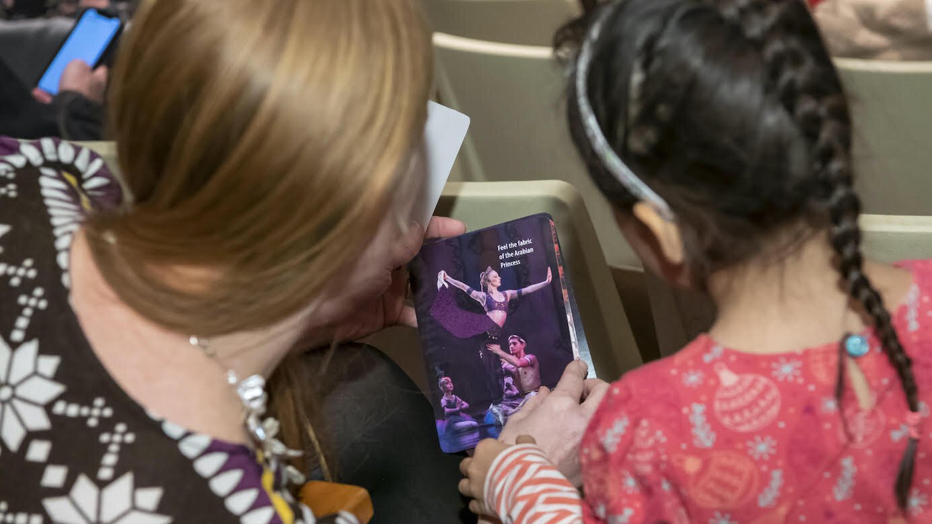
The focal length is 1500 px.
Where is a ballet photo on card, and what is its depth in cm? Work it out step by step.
Position in the image: (492, 324)
Opposite edges: (466, 448), (516, 220)
Size in pixels = sqrt((516 - 466)^2 + (448 - 220)^2) = 233 px
Real size ≈ 17.2 cm
Depth = focal length * real size / size in pixels = 1500 * 17.2 / 233 = 110.7 cm
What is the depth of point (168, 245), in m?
0.866
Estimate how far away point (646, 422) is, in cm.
84.9
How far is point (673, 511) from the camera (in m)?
0.848
